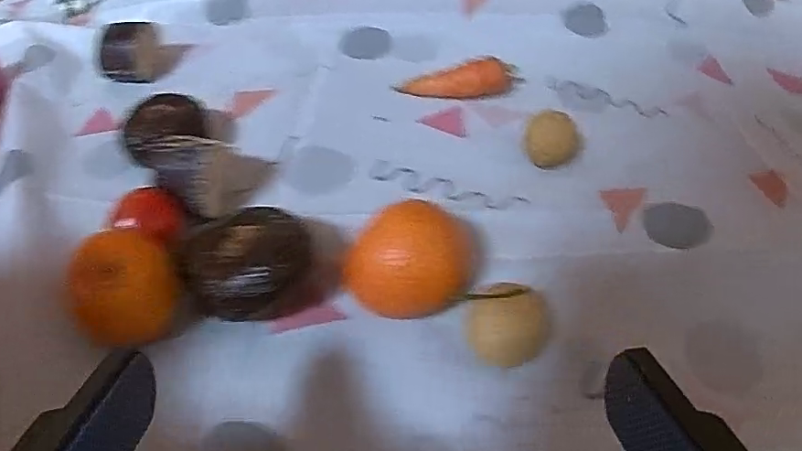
**In a per-half count of items, which half's total, left or right, does the red tomato seen at (151, 212) not add to?
1) left
2) right**
2

**Splitting the photo down the middle, which half would be safe to throw away if the dark round fruit seen at (247, 263) is needed, right or left?
1) right
2) left**
1

**For someone standing across from the camera and looking straight back at it, is the dark round fruit seen at (247, 263) to the left or right of the pale round fruit seen at (507, 322)?
1) left
2) right**
2

**Discarding the one that sits lower in the picture, which of the carrot or the red tomato seen at (151, 212) is kept?
1) the red tomato
2) the carrot**
2

**If a gripper meant to grasp the rightmost of the red tomato seen at (151, 212) or the carrot in the image slipped onto the other one, which did it end up grasping?
1) the red tomato
2) the carrot**
1

**Using top-left origin pixel coordinates, which of the red tomato seen at (151, 212) or the carrot has the maximum vertical coordinate?
1) the red tomato
2) the carrot**
1

